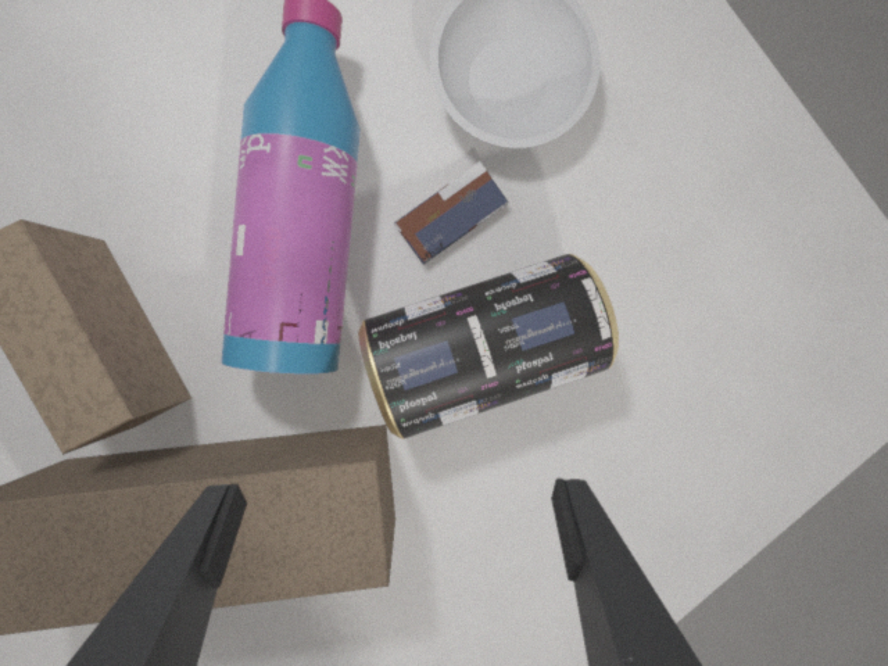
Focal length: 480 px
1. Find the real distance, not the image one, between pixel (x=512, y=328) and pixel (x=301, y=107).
about 5.6 in
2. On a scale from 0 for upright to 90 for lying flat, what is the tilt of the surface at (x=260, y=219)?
about 73°
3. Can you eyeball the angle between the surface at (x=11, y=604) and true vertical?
about 90°
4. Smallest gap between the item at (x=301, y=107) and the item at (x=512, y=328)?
about 0.4 in
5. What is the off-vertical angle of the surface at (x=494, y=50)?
about 89°
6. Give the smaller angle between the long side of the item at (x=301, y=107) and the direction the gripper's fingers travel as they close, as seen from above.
about 84°
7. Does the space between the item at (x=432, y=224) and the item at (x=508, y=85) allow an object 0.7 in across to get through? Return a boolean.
false
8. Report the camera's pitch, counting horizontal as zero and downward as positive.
about 86°
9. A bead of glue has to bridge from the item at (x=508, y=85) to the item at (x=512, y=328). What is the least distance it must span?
about 2.5 in
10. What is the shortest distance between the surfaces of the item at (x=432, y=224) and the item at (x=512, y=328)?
about 1.1 in
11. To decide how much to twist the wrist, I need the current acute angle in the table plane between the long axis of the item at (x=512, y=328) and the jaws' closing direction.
about 18°
